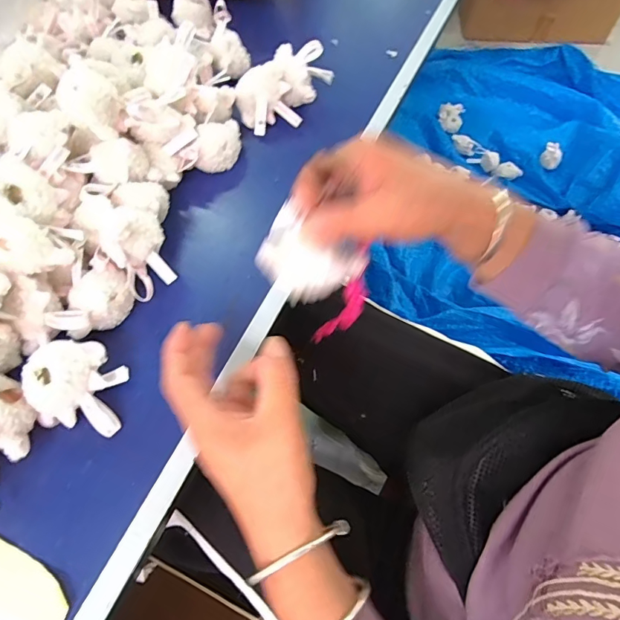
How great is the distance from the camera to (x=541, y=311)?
0.354 m

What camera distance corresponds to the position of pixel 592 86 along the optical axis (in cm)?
122.4

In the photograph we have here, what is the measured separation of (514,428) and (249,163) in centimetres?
37.7

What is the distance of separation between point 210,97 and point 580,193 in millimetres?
931

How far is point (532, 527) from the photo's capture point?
295 mm

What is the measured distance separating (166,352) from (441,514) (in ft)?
0.822

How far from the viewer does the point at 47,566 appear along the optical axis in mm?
297

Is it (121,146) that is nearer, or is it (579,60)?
(121,146)

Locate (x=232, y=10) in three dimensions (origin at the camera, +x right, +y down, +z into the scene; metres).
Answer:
(-0.111, -0.430, 0.605)

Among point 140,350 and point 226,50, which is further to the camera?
point 226,50

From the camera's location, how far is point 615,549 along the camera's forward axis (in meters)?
0.214

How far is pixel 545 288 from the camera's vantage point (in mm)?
335

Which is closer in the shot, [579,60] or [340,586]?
[340,586]

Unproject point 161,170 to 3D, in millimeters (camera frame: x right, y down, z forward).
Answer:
(-152, -143, 434)

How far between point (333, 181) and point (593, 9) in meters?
1.551

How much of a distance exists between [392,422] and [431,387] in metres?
0.072

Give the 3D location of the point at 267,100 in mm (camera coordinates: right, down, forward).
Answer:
(-48, -239, 483)

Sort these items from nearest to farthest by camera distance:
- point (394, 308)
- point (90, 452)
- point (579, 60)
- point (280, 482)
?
point (280, 482), point (90, 452), point (394, 308), point (579, 60)

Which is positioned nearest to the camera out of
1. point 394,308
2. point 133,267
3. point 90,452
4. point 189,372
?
point 189,372

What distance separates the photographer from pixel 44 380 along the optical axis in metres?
0.324

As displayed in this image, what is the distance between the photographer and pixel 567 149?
109.8cm

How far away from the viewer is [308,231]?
0.948ft

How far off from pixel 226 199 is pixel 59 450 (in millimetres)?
286
